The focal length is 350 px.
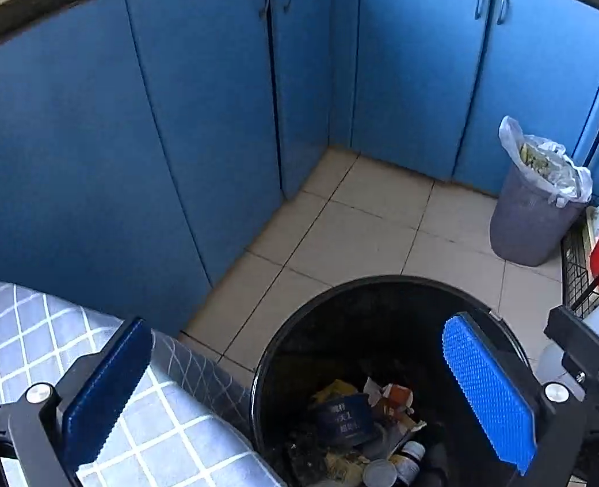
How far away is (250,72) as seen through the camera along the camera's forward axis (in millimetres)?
686

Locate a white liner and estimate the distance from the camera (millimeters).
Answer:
(512, 136), 745 millimeters

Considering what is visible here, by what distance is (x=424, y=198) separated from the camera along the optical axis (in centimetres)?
113.9

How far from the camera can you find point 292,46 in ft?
2.55

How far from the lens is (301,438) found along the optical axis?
380 mm

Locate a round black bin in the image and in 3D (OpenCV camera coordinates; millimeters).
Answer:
[357, 285], at (46, 34, 283)

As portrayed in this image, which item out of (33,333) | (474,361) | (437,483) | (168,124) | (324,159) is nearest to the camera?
(474,361)

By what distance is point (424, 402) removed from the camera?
1.351 ft

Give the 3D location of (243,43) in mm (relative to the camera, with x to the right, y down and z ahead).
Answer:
(-112, -398, 625)

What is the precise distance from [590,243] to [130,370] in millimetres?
1078

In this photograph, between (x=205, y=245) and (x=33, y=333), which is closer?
(x=33, y=333)

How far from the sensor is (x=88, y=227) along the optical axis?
463mm

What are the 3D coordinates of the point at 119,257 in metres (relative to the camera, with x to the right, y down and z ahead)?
(-0.301, 0.026, 0.545)

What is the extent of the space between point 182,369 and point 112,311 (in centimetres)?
39.4

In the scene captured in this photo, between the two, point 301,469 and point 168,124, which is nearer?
point 301,469

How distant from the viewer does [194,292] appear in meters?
0.80

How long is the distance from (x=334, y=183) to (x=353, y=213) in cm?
15.0

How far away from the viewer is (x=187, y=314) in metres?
0.81

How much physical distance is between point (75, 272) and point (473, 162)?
1123 mm
